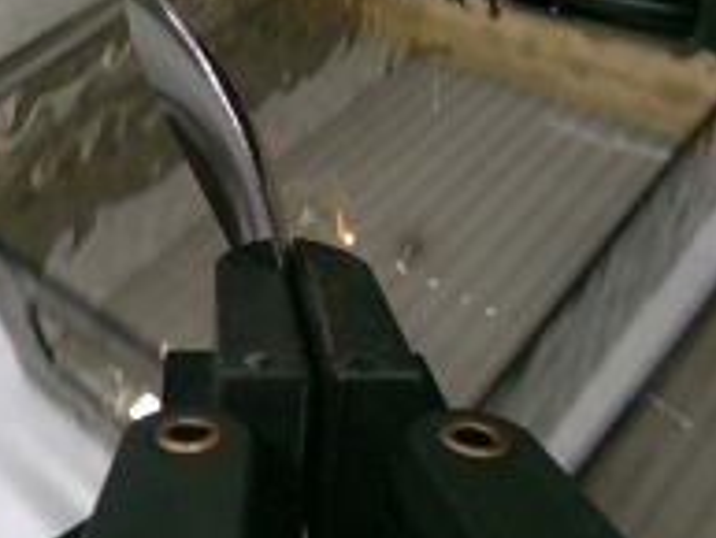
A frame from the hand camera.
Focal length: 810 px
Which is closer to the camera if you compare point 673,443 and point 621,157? Point 673,443.
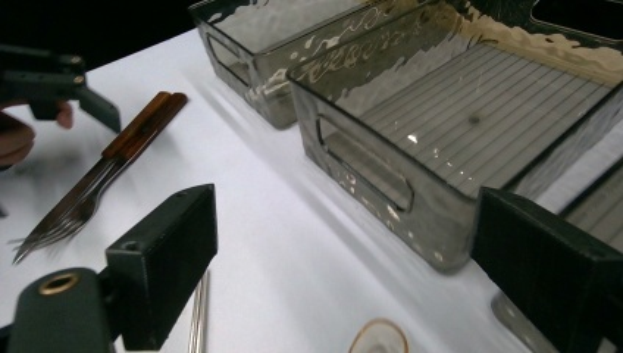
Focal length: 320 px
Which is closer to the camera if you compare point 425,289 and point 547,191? Point 425,289.
